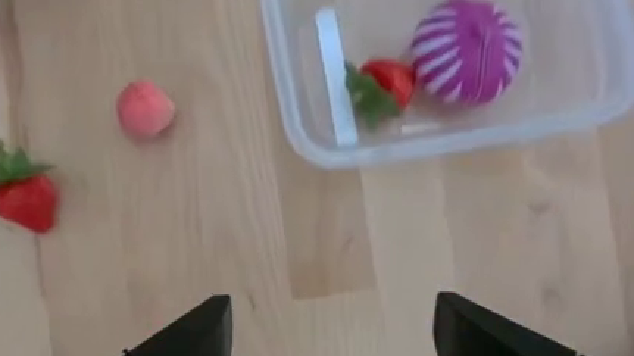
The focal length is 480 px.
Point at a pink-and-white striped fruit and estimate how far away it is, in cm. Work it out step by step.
Location: (468, 38)
Edge pixels: (413, 39), (519, 64)
Size in pixels = √((519 − 413)² + (64 − 39)²) = 109 px
True size ≈ 5.4 cm
Distance from the camera = focal length × true size / size in pixels = 480 × 5.4 / 109 = 23.8 cm
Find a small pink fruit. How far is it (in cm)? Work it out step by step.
Location: (144, 103)
Edge pixels: (123, 130), (161, 92)
Size in pixels = √((161 − 123)² + (130 − 92)²) = 54 px
True size ≈ 2.9 cm
Distance from the camera = focal length × true size / size in pixels = 480 × 2.9 / 54 = 25.8 cm
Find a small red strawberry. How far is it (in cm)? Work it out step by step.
Location: (24, 197)
Edge pixels: (5, 218), (35, 163)
Size in pixels = √((35 − 5)² + (218 − 163)²) = 63 px
True size ≈ 3.2 cm
Distance from the camera = focal length × true size / size in pixels = 480 × 3.2 / 63 = 24.4 cm
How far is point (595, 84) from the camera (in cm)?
27.7
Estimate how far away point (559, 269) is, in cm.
27.4
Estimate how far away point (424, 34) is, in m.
0.242
